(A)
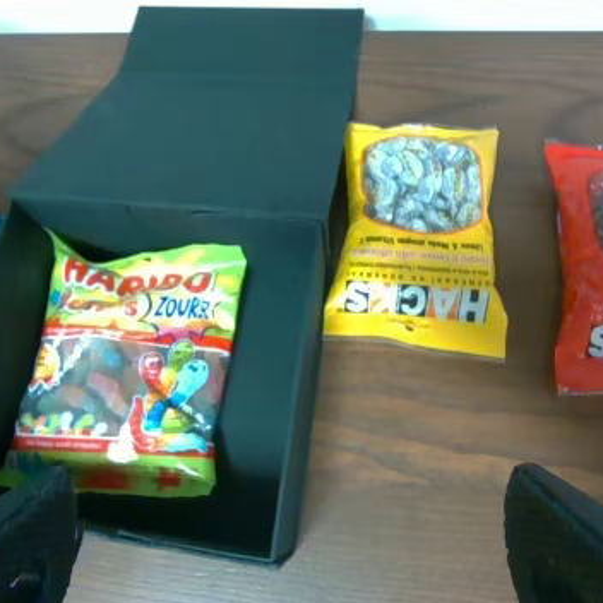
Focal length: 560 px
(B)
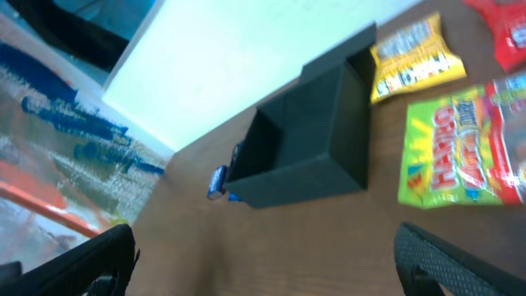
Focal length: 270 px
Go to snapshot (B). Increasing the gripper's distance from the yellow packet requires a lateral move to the left.
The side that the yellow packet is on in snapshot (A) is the right.
